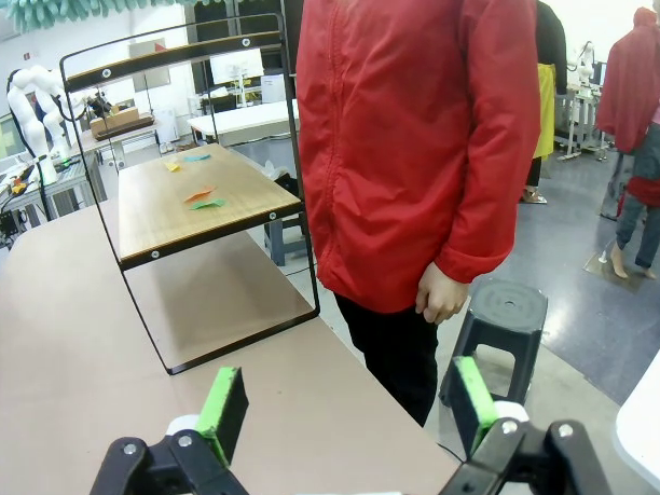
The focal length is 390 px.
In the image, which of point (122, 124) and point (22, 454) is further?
point (122, 124)

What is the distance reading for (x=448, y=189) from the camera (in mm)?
550

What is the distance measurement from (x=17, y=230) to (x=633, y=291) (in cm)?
361.3

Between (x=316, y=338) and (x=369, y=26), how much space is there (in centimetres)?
43.4

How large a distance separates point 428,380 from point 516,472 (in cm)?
84.5

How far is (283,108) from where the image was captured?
6.919 feet

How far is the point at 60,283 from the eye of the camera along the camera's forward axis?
0.629 metres

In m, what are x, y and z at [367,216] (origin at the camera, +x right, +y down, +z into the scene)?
(0.058, -0.049, 0.602)

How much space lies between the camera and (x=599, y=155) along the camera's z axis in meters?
3.854

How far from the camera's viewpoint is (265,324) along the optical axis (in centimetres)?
49.9

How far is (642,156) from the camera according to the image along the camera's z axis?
1.479 m

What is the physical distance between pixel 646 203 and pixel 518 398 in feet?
4.450

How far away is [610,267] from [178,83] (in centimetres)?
600.9

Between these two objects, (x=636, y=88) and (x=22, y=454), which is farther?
(x=636, y=88)

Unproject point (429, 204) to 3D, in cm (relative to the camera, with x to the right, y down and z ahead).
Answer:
(14.9, -6.5, 56.3)

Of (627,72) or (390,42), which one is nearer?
(390,42)

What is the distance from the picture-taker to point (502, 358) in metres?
1.400

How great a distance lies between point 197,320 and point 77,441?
0.237 meters

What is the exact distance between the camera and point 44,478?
0.280 metres

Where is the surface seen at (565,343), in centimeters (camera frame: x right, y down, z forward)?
(102.0, 40.7, 142.6)

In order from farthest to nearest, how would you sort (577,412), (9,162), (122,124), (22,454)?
(9,162) > (122,124) > (577,412) > (22,454)

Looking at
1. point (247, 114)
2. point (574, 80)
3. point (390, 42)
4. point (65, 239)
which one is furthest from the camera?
point (574, 80)

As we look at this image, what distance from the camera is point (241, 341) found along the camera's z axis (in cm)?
46.1
